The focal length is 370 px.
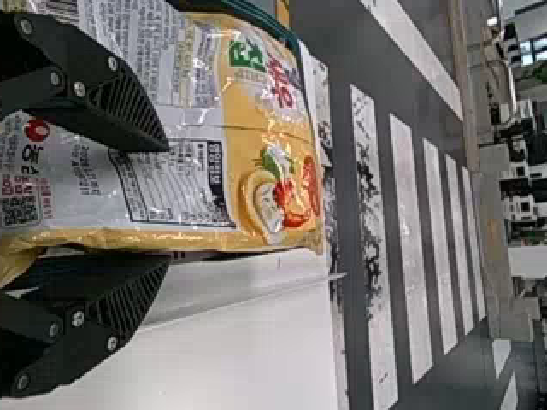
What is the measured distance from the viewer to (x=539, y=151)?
26.862ft

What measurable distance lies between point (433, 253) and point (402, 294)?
1.015m

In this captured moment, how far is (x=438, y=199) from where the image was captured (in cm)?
412.4

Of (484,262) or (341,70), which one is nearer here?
(341,70)

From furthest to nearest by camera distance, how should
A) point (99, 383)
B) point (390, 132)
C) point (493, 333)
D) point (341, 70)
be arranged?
point (493, 333) → point (390, 132) → point (341, 70) → point (99, 383)

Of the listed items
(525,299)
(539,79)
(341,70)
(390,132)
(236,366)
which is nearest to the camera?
(236,366)

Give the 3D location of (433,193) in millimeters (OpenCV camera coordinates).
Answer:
(1739, -122, 3982)

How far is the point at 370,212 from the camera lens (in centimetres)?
262.8

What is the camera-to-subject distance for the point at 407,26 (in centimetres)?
396.7

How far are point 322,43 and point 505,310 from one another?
578.5 centimetres

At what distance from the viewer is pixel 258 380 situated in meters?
0.486

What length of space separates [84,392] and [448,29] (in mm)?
6957

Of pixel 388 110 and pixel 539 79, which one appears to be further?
pixel 539 79

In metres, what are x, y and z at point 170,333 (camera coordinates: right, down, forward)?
(-0.109, 0.137, 0.394)

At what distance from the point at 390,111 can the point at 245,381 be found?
123.22 inches

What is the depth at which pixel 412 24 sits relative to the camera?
4142mm

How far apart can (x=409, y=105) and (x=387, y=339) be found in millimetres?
2291

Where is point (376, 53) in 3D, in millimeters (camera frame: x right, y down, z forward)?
(879, -1288, 3110)

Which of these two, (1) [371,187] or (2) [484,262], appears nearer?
(1) [371,187]

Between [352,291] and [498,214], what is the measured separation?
5775 mm

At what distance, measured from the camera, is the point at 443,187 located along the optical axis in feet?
14.337

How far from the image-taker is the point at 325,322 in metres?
0.622

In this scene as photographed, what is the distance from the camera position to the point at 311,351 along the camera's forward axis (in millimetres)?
580
